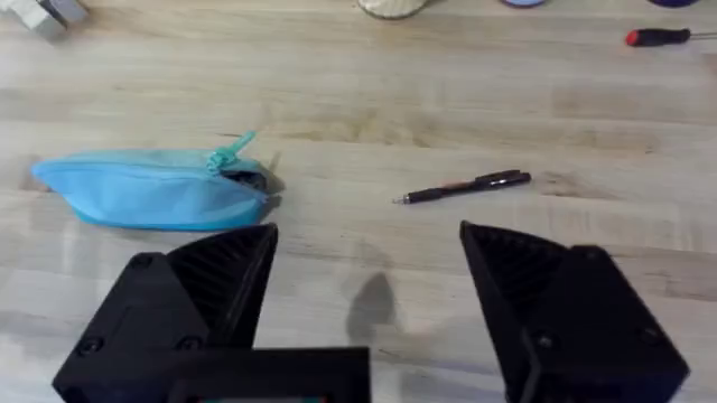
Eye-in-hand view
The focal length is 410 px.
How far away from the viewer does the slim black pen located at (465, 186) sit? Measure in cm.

42.9 cm

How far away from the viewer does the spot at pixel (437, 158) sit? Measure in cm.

44.8 cm

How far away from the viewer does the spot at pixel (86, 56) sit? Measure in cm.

55.0 cm

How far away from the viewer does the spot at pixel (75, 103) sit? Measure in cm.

52.7 cm

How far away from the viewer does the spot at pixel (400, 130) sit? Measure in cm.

46.4 cm

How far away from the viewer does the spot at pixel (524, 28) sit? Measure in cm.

48.9 cm

